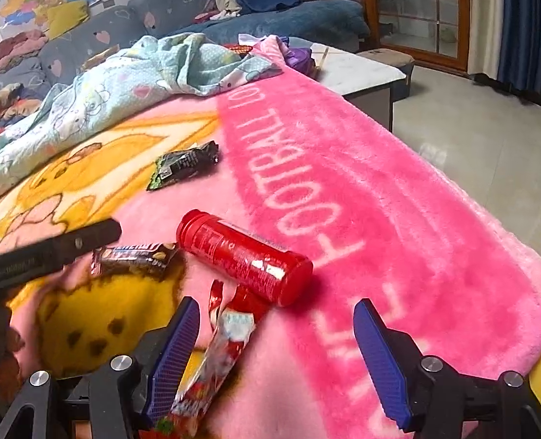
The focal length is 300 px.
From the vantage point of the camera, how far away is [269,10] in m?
1.810

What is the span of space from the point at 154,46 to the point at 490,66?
1.899 m

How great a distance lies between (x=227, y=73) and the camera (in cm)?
44.8

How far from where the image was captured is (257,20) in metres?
1.544

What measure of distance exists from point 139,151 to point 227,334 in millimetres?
298

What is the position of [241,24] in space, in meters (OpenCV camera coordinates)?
(-0.190, -1.260, 1.624)

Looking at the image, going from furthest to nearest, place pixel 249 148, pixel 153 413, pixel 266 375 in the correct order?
pixel 249 148 > pixel 266 375 > pixel 153 413

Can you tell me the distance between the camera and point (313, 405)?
0.425ft

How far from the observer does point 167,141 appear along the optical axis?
0.362 metres

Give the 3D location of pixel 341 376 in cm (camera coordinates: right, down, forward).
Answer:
(3.7, 8.1, 13.7)

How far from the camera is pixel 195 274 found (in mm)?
204

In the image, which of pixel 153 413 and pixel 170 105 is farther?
pixel 170 105

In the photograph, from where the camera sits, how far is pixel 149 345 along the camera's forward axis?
8.6 centimetres

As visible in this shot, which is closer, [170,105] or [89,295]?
[89,295]

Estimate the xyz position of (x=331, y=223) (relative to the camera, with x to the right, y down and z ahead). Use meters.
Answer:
(0.044, 0.003, 0.213)

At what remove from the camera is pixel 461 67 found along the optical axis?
1.590m

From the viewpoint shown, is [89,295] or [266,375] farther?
[89,295]

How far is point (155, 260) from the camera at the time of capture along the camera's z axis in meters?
0.207

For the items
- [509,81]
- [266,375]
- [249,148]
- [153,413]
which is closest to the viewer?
[153,413]

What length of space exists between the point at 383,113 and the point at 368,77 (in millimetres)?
133

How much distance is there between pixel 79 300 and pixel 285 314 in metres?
0.172

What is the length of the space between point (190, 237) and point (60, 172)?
0.368 metres

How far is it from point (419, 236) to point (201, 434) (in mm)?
185
